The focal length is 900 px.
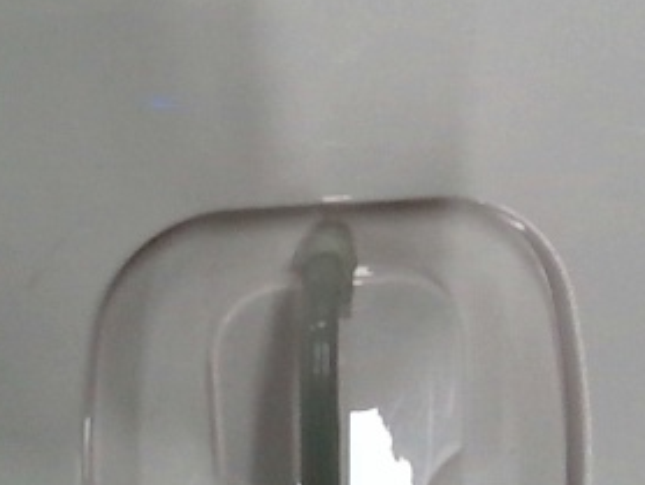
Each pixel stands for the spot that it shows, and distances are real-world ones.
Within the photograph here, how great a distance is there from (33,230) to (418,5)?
79 millimetres

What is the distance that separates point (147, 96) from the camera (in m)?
0.159

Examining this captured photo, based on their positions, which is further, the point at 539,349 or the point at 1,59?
the point at 539,349

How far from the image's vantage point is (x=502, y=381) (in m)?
0.176

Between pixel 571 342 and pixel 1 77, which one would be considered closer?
pixel 1 77

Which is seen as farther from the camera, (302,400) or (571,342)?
(571,342)

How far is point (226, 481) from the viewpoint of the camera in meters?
0.173

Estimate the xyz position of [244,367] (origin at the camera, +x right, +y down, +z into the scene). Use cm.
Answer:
(-1.4, 2.3, 17.0)

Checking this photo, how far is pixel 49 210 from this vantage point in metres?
0.161

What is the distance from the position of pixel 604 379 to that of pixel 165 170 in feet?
0.312

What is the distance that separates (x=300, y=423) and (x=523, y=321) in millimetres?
50

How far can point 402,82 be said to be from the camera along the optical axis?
16.1 centimetres

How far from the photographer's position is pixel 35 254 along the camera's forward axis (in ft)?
0.533

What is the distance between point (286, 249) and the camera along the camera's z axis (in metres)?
0.167

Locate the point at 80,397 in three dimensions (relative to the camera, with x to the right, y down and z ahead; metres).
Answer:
(-0.044, 0.029, 0.168)

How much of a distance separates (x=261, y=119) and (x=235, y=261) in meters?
0.026

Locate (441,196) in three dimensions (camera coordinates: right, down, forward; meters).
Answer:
(0.023, -0.009, 0.169)

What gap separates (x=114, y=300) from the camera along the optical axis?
0.545 ft

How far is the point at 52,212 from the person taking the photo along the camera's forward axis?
16.2cm

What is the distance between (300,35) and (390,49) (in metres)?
0.016

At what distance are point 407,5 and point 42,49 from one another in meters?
0.063
